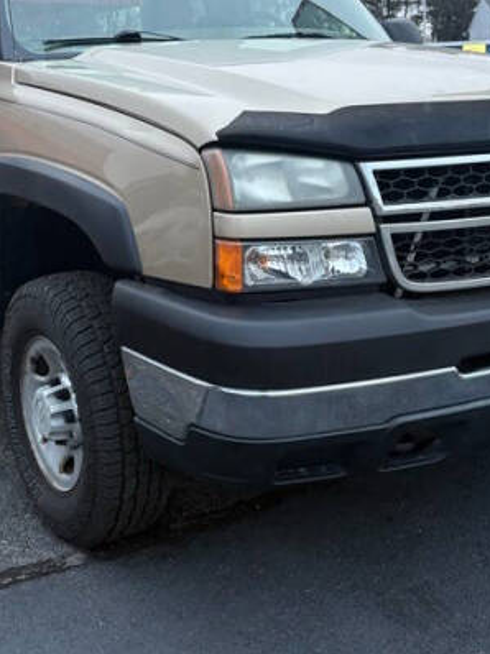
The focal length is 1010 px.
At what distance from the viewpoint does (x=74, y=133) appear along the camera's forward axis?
2.78 m

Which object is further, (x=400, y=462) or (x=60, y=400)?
(x=60, y=400)

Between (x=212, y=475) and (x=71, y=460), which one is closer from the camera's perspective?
(x=212, y=475)

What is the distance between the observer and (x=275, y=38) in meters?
3.80

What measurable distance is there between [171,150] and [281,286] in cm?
43

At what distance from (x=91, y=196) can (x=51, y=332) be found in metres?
0.48

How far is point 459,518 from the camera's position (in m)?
3.34

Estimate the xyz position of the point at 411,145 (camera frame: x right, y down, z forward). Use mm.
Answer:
(394, -429, 2353)

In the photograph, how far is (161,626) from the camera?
2.78 metres

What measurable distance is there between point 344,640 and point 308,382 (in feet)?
2.74

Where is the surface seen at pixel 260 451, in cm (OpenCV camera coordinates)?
(4, 28, 233)

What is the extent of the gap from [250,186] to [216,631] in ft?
4.04

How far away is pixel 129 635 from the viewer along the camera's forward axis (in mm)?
2734

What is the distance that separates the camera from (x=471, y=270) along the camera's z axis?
8.20ft

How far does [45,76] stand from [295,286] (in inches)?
49.4

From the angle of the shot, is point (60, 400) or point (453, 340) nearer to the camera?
point (453, 340)

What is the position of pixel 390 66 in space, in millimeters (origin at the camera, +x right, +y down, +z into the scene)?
(446, -798, 3038)

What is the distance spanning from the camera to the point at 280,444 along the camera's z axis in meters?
2.32

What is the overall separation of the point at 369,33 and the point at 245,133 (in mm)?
2091

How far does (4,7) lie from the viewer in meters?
3.56

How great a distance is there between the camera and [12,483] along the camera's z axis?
3.67m
